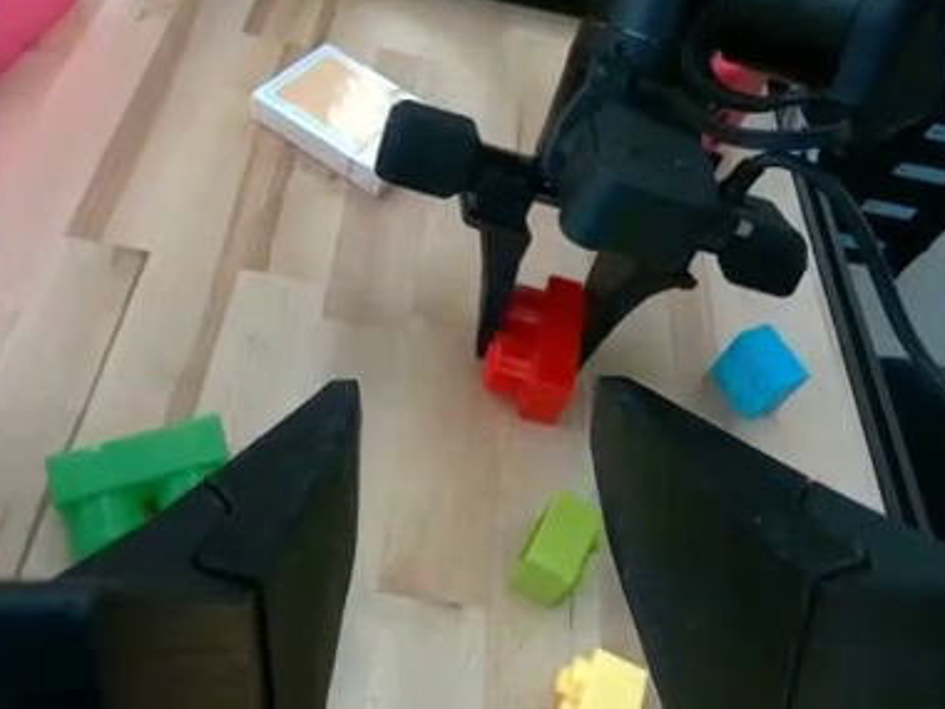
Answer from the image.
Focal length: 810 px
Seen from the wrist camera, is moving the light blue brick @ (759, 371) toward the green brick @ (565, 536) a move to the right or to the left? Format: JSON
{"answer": "left"}
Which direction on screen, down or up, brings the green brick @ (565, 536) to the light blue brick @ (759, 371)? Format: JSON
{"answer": "up"}
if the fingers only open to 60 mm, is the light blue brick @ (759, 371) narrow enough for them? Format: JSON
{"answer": true}
